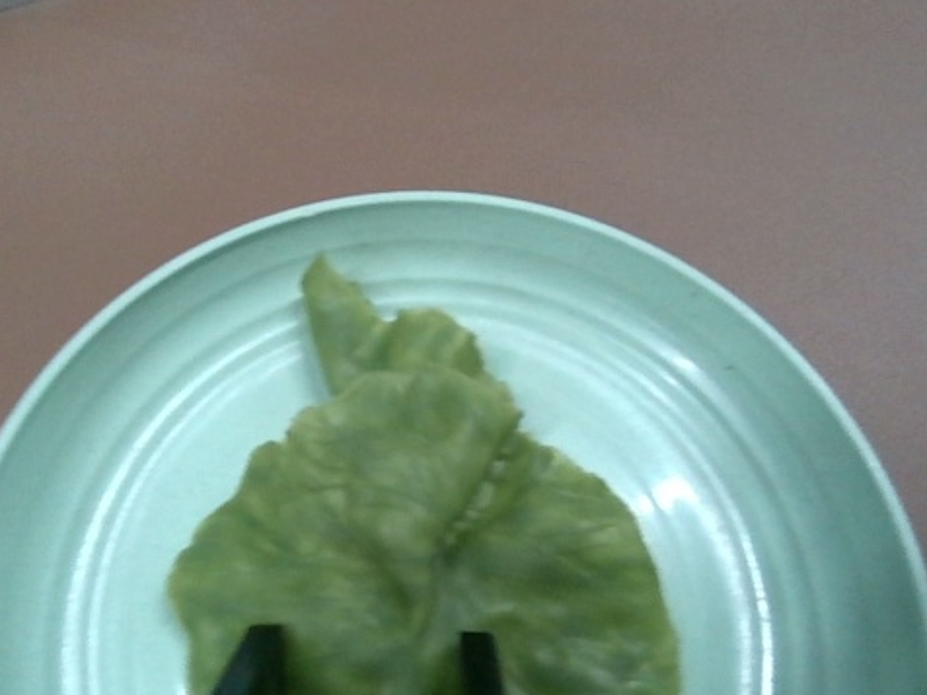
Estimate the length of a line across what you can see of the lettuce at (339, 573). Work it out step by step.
Actual size ≈ 9.7 cm
Endpoints: (181, 619), (612, 495)
Apparent size = sqrt((612 - 181)^2 + (619 - 495)^2) = 448 px
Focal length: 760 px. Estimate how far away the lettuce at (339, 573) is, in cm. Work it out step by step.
Depth = focal length * actual size / apparent size = 760 * 9.7 / 448 = 16.5 cm
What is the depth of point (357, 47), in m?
0.261
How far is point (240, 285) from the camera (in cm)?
19.1
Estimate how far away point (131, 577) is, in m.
0.166
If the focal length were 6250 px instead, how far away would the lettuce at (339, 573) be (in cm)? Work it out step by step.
Depth = focal length * actual size / apparent size = 6250 * 9.7 / 448 = 135.3 cm
